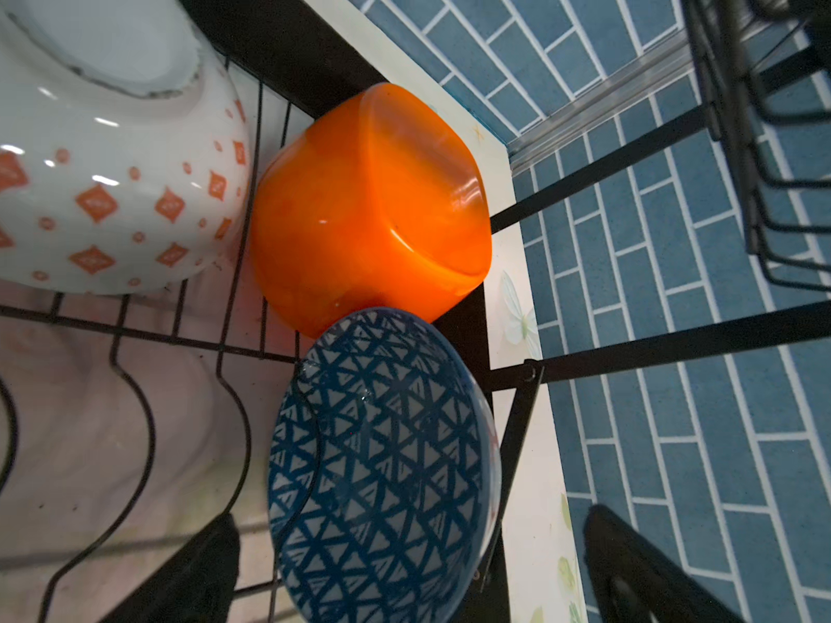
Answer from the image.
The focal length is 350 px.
Which side is the blue-patterned bowl at (383,483) on compared to the dish rack at (733,87) in the image, right or left? Answer in JSON. Answer: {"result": "left"}
gripper needs to line up with the orange plastic bowl at (369,230). which way should it move sideways, left or right? Answer in JSON. Answer: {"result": "left"}
The dish rack at (733,87) is fixed. To meet it, should the blue-patterned bowl at (383,483) go farther from the camera or closer to the camera? Reply with one of those two words. Answer in JSON. Answer: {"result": "closer"}
With the camera as the reference point, is the orange plastic bowl at (369,230) farther or closer than the dish rack at (733,87)? Answer in JSON. Answer: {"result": "farther"}
If someone slid the dish rack at (733,87) over to the orange plastic bowl at (369,230), would it travel up or down in the frame? Answer in JSON. Answer: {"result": "down"}
In the picture, does the path from the dish rack at (733,87) to the blue-patterned bowl at (383,483) go down or up? Answer in JSON. Answer: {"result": "down"}
